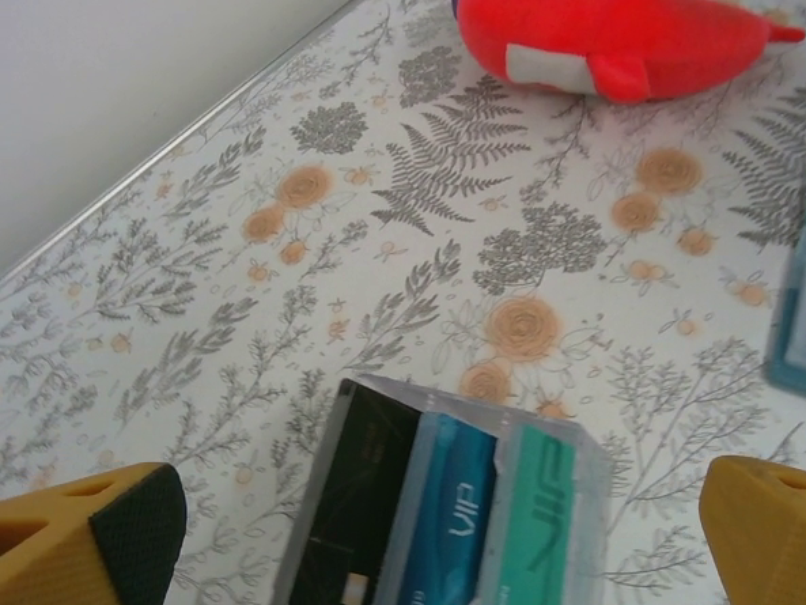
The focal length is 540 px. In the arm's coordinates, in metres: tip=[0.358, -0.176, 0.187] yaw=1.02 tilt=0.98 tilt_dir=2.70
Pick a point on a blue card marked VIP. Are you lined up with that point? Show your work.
Blue card marked VIP: pixel (439, 581)
Going straight down, the gripper lands at: (499, 548)
Offset right in the picture ≈ -0.025 m
Offset up in the picture ≈ -0.012 m
Picture right, in the arm's axes = (cos(yaw), sin(yaw)) = (cos(1.02), sin(1.02)) = (0.523, 0.852)
Picture up, in the arm's axes = (-sin(yaw), cos(yaw)) = (-0.852, 0.523)
Move = offset right × picture right + offset up × picture up = -0.025 × (0.523, 0.852) + (-0.012) × (-0.852, 0.523) = (-0.003, -0.028) m
Goal = tip + move = (0.358, -0.176) + (-0.003, -0.028) = (0.355, -0.204) m
Distance to move = √((-0.003)² + (-0.028)²) = 0.028 m
Lined up (within 0.02 m)? 0.028 ≥ 0.02, so no
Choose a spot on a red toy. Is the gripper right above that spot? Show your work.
Red toy: pixel (600, 29)
Going straight down, the gripper lands at: (499, 548)
Offset right in the picture ≈ 0.083 m
Offset up in the picture ≈ 0.289 m
Picture right, in the arm's axes = (cos(yaw), sin(yaw)) = (cos(1.02), sin(1.02)) = (0.523, 0.852)
Picture up, in the arm's axes = (-sin(yaw), cos(yaw)) = (-0.852, 0.523)
Move = offset right × picture right + offset up × picture up = 0.083 × (0.523, 0.852) + 0.289 × (-0.852, 0.523) = (-0.203, 0.222) m
Goal = tip + move = (0.358, -0.176) + (-0.203, 0.222) = (0.155, 0.046) m
Distance to move = √((-0.203)² + 0.222²) = 0.301 m
Lined up (within 0.02 m)? 0.301 ≥ 0.02, so no
